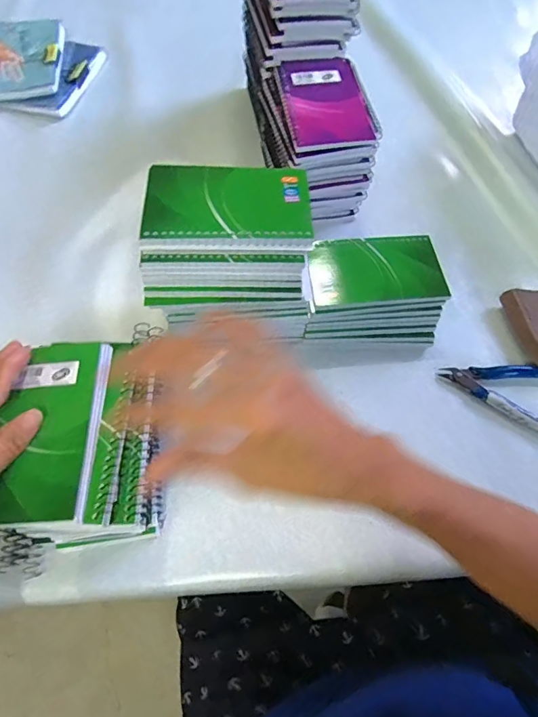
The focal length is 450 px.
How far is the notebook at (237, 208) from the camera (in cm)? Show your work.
Edges: (143, 207), (311, 208)
Actual size ≈ 13.3 cm
Apparent size = sqrt((311 - 143)^2 + (208 - 207)^2) = 168 px
Depth = focal length * actual size / apparent size = 450 * 13.3 / 168 = 35.6 cm
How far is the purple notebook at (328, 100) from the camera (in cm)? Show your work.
Edges: (316, 60), (337, 149)
Actual size ≈ 9.5 cm
Apparent size = sqrt((337 - 316)^2 + (149 - 60)^2) = 91 px
Depth = focal length * actual size / apparent size = 450 * 9.5 / 91 = 47.0 cm
